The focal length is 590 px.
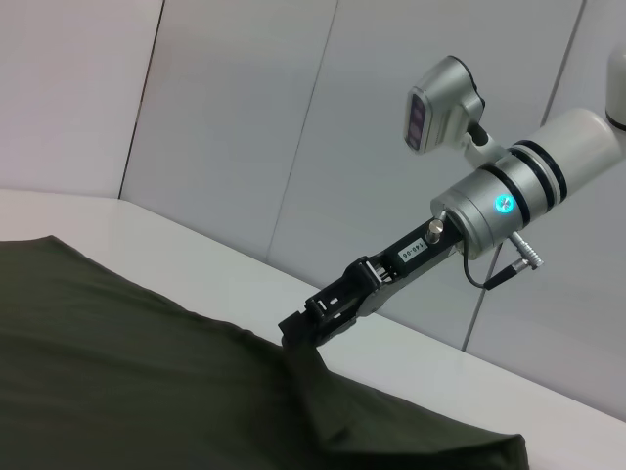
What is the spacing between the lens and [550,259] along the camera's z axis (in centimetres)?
82.0

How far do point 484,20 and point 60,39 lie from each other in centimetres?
69.1

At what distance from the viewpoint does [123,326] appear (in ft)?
1.990

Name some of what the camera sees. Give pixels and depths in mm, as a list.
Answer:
- shirt (118, 363): 527 mm

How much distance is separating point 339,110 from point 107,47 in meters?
0.452

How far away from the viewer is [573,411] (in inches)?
29.78

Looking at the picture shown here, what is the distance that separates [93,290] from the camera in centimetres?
67.7

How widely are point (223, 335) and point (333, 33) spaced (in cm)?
57.0

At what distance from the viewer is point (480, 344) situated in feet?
2.846

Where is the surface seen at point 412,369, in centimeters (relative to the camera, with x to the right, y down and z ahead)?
(13.0, 16.1, 73.7)

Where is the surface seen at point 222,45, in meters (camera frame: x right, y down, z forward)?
(-0.154, -0.355, 1.100)

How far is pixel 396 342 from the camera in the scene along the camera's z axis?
83.0cm

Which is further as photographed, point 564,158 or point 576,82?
point 576,82

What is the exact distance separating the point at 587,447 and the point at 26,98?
0.968 meters

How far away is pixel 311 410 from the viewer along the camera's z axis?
519 millimetres

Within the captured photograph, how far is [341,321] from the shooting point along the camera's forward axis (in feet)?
1.670

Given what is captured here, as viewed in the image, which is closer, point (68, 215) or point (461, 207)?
point (461, 207)

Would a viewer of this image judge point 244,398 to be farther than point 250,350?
No
